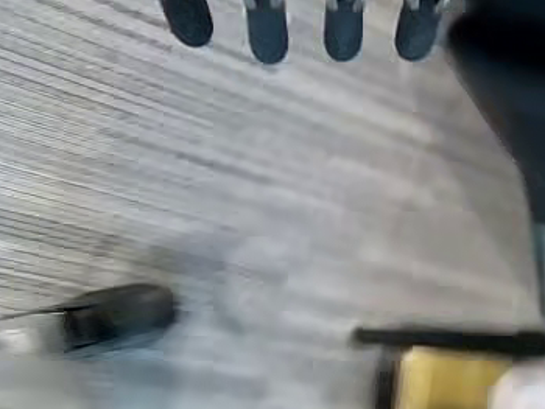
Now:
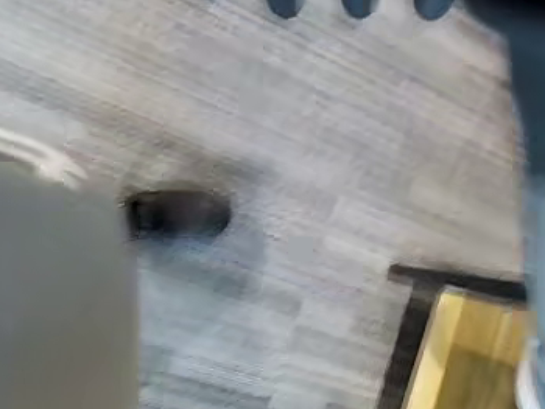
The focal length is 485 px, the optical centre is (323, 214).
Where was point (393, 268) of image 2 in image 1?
[355, 333]
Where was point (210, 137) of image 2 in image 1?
[149, 231]
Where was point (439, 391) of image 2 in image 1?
out of view
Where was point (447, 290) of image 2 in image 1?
[415, 350]
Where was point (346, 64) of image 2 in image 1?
[277, 139]
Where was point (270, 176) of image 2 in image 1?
[216, 260]
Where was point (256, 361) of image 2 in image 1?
out of view
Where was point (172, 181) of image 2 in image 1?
[113, 282]
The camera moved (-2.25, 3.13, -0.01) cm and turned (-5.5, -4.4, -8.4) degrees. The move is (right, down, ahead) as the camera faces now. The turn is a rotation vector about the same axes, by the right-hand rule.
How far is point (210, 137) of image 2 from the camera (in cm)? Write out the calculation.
Same point in image 1: (149, 231)
Lens distortion: small
Corrected for the turn = (149, 231) rotated by (5.5, 4.4, 8.4) degrees = (192, 162)
Disparity in y = 162 − 137 = 25 px
Pixels from centre = 162 − 214 = -52 px
Depth = (focal length × move down − pixels from centre × move ahead) / disparity = (485 × 3.13 − (-52) × (-0.01)) / 25 = (1518.05 − 0.52) / 25 = 1517.53 / 25 = 60.7 cm
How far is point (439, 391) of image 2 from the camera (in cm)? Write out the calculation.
Same point in image 1: out of view, so can't triangulate
Depth ≈ 62.2 cm
